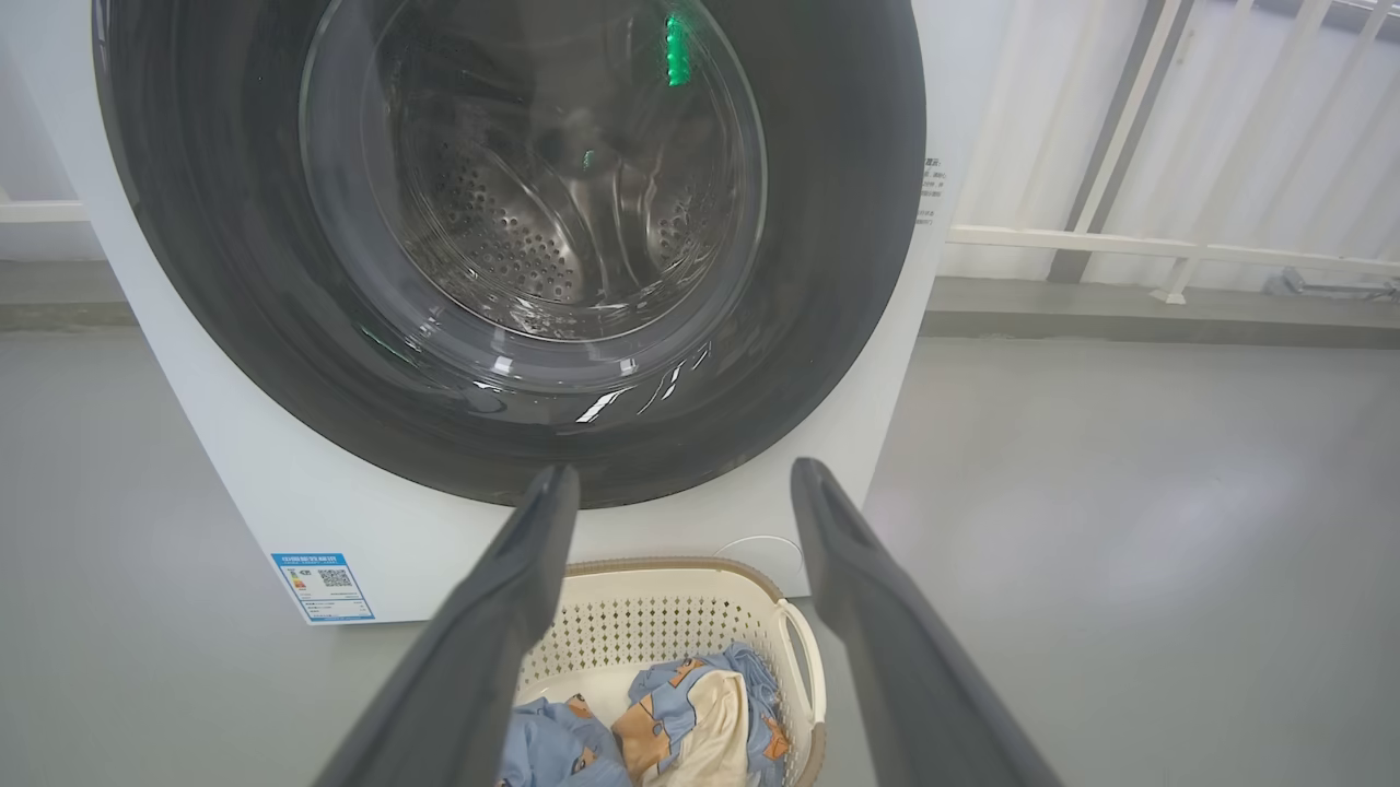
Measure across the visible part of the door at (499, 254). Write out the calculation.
True span ≈ 45.1 cm
Opposite edges: (155, 254), (905, 254)
Apparent span = 905 − 155 = 750 px
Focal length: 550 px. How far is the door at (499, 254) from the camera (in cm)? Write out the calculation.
Depth = focal length × true span / apparent span = 550 × 45.1 / 750 = 33.1 cm
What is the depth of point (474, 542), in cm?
50.4
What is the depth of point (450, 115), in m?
0.354
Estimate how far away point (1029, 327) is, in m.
1.241
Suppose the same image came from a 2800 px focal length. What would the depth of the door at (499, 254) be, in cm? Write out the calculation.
Depth = focal length × true span / apparent span = 2800 × 45.1 / 750 = 168.4 cm
